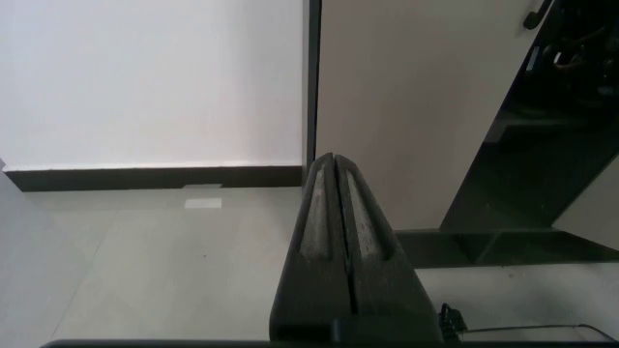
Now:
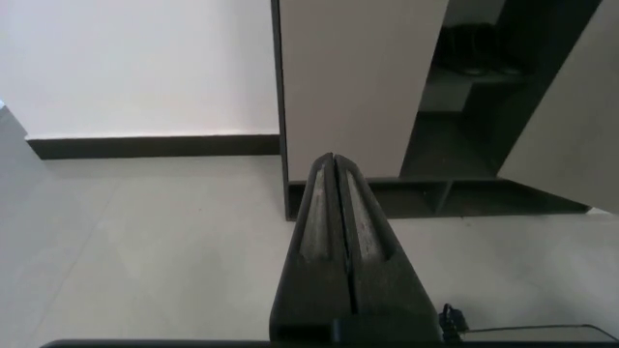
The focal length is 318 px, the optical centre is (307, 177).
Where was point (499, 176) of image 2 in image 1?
[554, 227]
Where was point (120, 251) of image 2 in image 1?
[113, 312]
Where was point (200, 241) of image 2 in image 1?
[207, 298]
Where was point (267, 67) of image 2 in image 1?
[284, 93]
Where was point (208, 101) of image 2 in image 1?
[215, 129]
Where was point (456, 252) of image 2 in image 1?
[500, 312]
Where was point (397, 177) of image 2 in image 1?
[437, 228]
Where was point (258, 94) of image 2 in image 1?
[273, 122]
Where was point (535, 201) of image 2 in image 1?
[584, 246]
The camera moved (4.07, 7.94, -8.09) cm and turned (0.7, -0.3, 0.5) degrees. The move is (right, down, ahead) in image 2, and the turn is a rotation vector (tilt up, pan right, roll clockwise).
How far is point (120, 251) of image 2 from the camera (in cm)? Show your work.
Match in image 1: (113, 312)
Lens distortion: small
With the camera's turn undone = (113, 312) rotated by (-0.7, 0.3, -0.5) degrees = (115, 318)
Disparity in y = 318 - 251 = 67 px
Pixels from centre = 318 - 177 = 141 px
Depth = (focal length * move down - pixels from centre * move ahead) / disparity = (318 * 7.94 - 141 * (-8.09)) / 67 = (2524.92 - (-1140.69)) / 67 = 3665.61 / 67 = 54.7 cm
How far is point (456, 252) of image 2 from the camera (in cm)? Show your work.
Match in image 1: (500, 312)
Lens distortion: small
With the camera's turn undone = (500, 312) rotated by (-0.7, 0.3, -0.5) degrees = (505, 315)
Disparity in y = 315 - 252 = 63 px
Pixels from centre = 315 - 177 = 138 px
Depth = (focal length * move down - pixels from centre * move ahead) / disparity = (318 * 7.94 - 138 * (-8.09)) / 63 = (2524.92 - (-1116.42)) / 63 = 3641.34 / 63 = 57.8 cm
